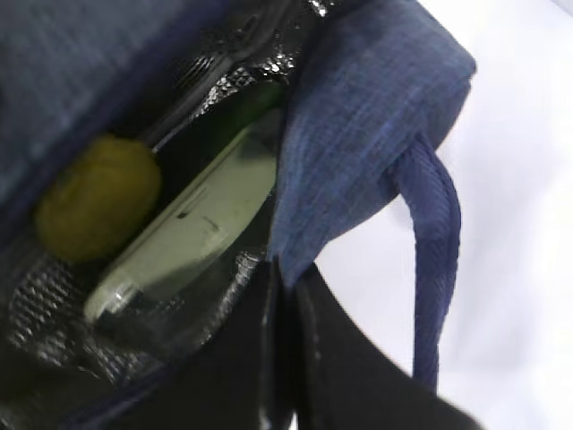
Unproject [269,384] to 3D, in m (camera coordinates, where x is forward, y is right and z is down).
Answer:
(0.070, -0.003, 0.030)

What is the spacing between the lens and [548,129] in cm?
36.8

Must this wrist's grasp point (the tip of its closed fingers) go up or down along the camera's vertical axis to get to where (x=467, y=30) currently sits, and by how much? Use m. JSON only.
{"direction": "up", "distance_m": 0.173}

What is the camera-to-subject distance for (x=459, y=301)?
1.132ft

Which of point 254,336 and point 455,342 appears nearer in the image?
point 254,336

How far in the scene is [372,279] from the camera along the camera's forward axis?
349 mm

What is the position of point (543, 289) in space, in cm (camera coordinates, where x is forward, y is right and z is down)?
(34.4, 19.8, 7.1)

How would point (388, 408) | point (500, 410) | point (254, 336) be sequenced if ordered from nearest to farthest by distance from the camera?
point (388, 408) → point (254, 336) → point (500, 410)

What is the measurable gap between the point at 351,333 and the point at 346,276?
27.2 cm

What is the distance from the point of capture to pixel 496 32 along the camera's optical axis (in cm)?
38.6

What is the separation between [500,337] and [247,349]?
321mm

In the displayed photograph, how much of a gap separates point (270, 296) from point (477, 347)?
29.6 cm

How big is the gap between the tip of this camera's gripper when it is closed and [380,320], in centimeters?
24.2

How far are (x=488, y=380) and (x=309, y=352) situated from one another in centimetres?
31.3

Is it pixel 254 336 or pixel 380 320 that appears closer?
pixel 254 336

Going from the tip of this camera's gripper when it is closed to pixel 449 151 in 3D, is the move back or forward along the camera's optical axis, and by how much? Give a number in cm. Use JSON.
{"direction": "forward", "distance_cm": 24.6}

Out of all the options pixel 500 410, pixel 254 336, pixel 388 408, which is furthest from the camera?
pixel 500 410

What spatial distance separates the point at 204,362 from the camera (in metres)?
0.074

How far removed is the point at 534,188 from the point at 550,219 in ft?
0.090

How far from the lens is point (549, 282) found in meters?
0.345

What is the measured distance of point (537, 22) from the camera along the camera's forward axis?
386 mm

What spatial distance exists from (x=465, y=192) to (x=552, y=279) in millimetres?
93

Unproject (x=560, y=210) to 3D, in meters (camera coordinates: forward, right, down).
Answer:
(0.355, 0.218, 0.009)

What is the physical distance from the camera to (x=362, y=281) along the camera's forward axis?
349mm

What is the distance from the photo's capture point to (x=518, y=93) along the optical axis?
37.5cm

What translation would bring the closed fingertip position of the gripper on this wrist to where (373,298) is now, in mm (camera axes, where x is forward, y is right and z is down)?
(224, 68, 53)

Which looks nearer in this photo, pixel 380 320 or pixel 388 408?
pixel 388 408
